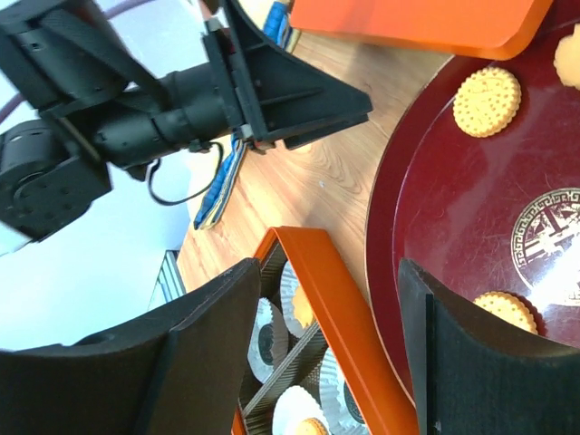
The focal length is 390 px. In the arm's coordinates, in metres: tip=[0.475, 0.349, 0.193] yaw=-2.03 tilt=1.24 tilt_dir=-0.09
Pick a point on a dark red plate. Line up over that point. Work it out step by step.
Dark red plate: at (566, 212)
Where the gripper would land: (512, 281)
Error right in the image ≈ 0.039 m
Error up in the image ≈ 0.039 m
Image right, in the arm's axes = (cos(yaw), sin(yaw)) = (cos(-2.03), sin(-2.03)) = (-0.443, -0.896)
Image up, in the arm's axes = (-sin(yaw), cos(yaw)) = (0.896, -0.443)
Move = error right × image right + error up × image up = 0.039 × (-0.443, -0.896) + 0.039 × (0.896, -0.443) = (0.018, -0.052) m
New position = tip + move = (0.475, 0.349) + (0.018, -0.052) = (0.493, 0.297) m
Distance to move = √(0.018² + (-0.052)²) = 0.055 m
Lined up before the move (within 0.02 m)? 0.055 ≥ 0.02, so no
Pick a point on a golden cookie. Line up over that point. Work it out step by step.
Golden cookie: at (487, 100)
Where the gripper would land: (512, 281)
Error right in the image ≈ 0.003 m
Error up in the image ≈ 0.123 m
Image right, in the arm's axes = (cos(yaw), sin(yaw)) = (cos(-2.03), sin(-2.03)) = (-0.443, -0.896)
Image up, in the arm's axes = (-sin(yaw), cos(yaw)) = (0.896, -0.443)
Move = error right × image right + error up × image up = 0.003 × (-0.443, -0.896) + 0.123 × (0.896, -0.443) = (0.109, -0.057) m
New position = tip + move = (0.475, 0.349) + (0.109, -0.057) = (0.584, 0.292) m
Distance to move = √(0.109² + (-0.057)²) = 0.123 m
Lined up before the move (within 0.02 m)? 0.123 ≥ 0.02, so no
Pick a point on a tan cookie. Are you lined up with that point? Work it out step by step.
Tan cookie: at (497, 303)
Where the gripper would land: (512, 281)
Error right in the image ≈ -0.005 m
Error up in the image ≈ -0.014 m
Image right, in the arm's axes = (cos(yaw), sin(yaw)) = (cos(-2.03), sin(-2.03)) = (-0.443, -0.896)
Image up, in the arm's axes = (-sin(yaw), cos(yaw)) = (0.896, -0.443)
Move = error right × image right + error up × image up = -0.005 × (-0.443, -0.896) + (-0.014) × (0.896, -0.443) = (-0.010, 0.011) m
New position = tip + move = (0.475, 0.349) + (-0.010, 0.011) = (0.465, 0.360) m
Distance to move = √((-0.010)² + 0.011²) = 0.015 m
Lined up (within 0.02 m)? 0.015 < 0.02, so yes
